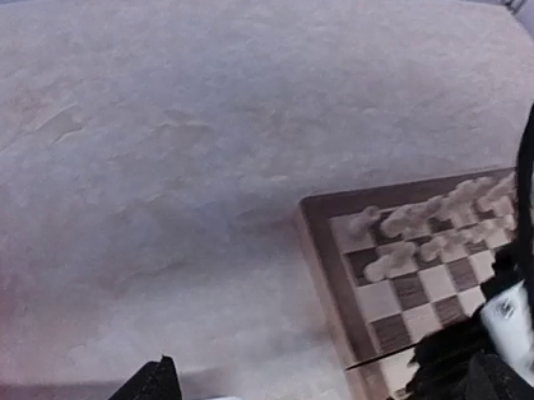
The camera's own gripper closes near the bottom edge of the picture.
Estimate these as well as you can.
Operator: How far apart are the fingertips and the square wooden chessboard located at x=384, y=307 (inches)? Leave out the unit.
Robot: 10.3
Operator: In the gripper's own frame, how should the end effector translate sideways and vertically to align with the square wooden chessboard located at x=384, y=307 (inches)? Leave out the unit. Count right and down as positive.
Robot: [2.1, 6.6]
